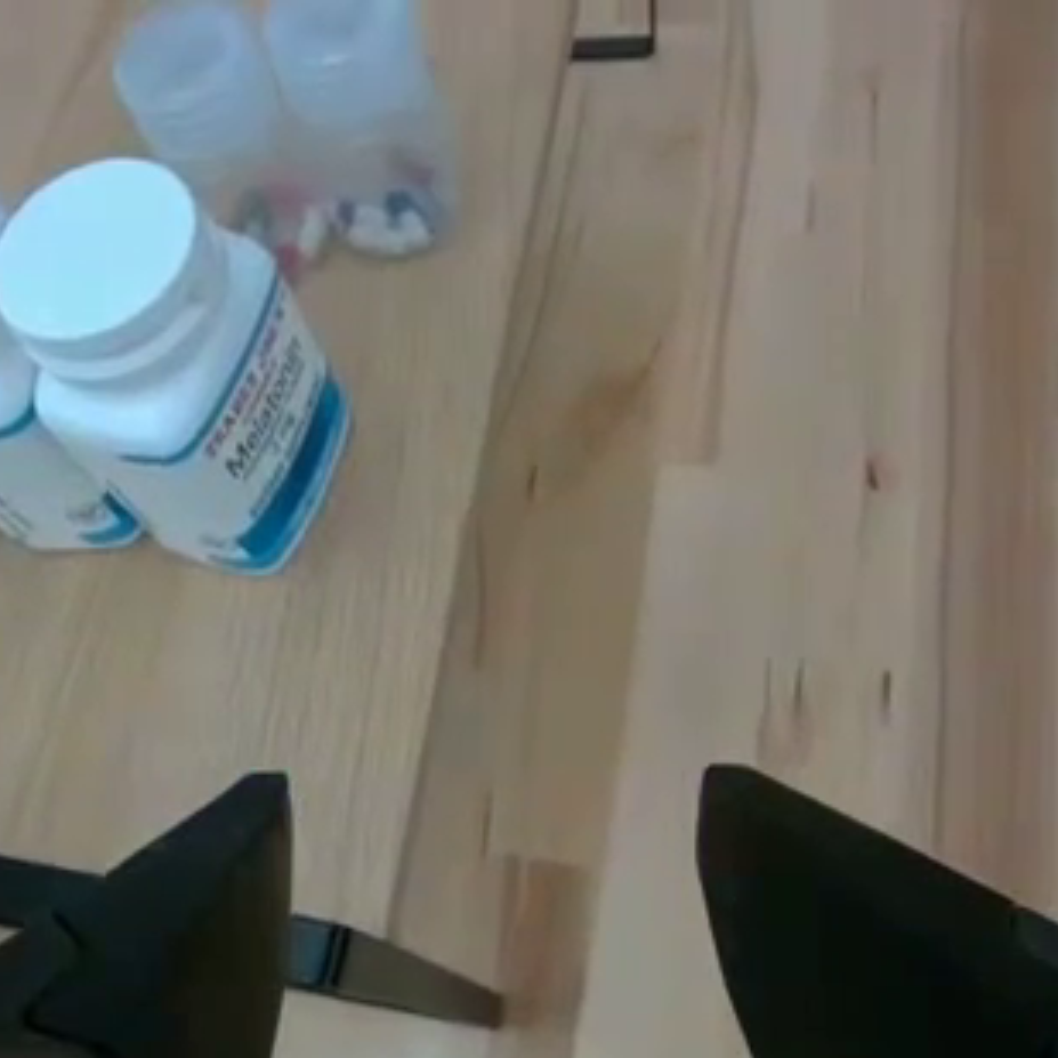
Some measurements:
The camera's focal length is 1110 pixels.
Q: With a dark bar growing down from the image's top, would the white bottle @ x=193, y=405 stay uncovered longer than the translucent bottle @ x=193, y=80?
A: Yes
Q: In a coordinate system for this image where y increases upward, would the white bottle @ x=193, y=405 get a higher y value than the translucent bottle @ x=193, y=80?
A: No
